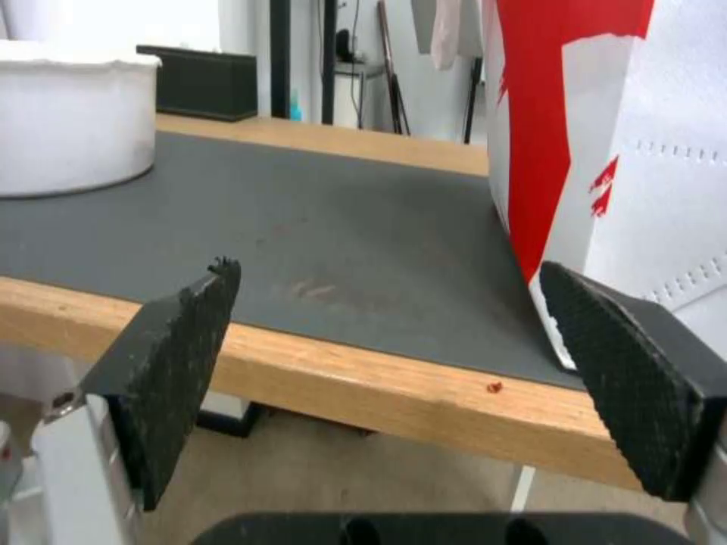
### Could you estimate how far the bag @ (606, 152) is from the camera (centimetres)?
About 18.9 centimetres.

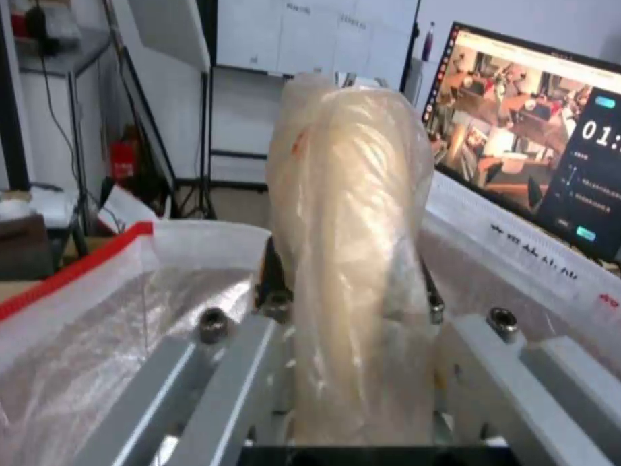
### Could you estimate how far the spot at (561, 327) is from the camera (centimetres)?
About 20.6 centimetres.

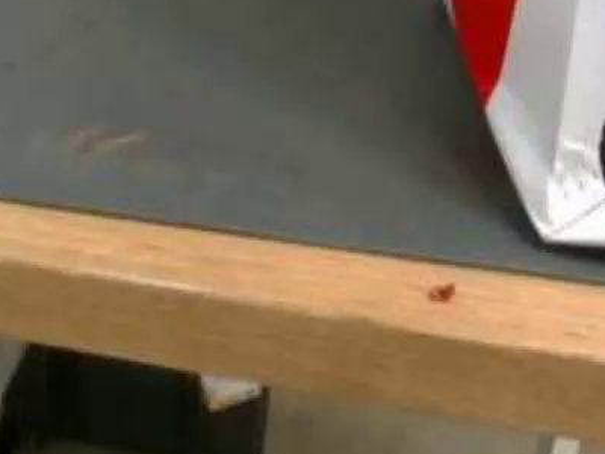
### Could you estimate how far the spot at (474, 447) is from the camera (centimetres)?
About 139.9 centimetres.

